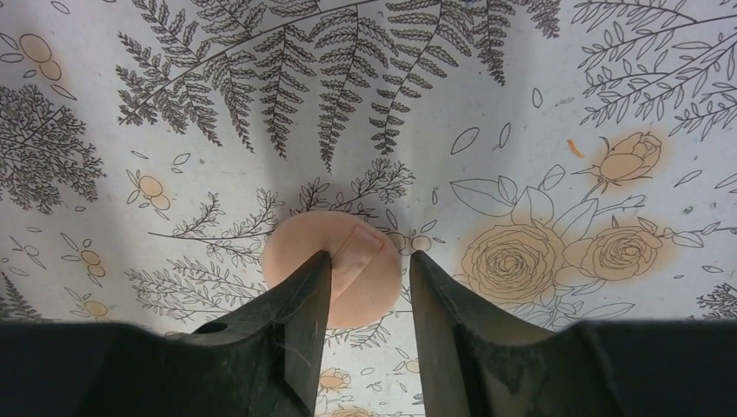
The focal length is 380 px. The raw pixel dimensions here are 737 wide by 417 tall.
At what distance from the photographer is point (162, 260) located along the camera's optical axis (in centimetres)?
17.7

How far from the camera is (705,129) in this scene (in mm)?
119

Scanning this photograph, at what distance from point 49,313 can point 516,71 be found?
0.864 feet

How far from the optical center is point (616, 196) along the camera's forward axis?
0.134 metres

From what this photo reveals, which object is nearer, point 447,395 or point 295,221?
point 447,395

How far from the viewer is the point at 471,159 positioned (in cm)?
13.4

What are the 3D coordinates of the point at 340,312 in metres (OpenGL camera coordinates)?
(-0.014, -0.042, -0.160)

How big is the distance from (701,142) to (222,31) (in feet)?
0.529

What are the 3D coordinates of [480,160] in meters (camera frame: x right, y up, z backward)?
(0.038, 0.019, -0.134)

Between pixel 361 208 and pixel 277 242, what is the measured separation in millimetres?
39

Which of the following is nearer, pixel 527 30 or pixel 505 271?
pixel 527 30

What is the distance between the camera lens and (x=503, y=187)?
13.7 centimetres

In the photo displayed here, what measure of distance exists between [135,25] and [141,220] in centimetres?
8.2

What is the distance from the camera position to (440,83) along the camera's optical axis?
0.123m

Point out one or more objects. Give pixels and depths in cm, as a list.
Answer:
- round peach puff [292,248]: 15.5 cm

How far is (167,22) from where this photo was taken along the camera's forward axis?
0.124 metres

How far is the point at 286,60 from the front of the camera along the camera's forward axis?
125 millimetres

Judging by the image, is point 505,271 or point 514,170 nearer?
point 514,170
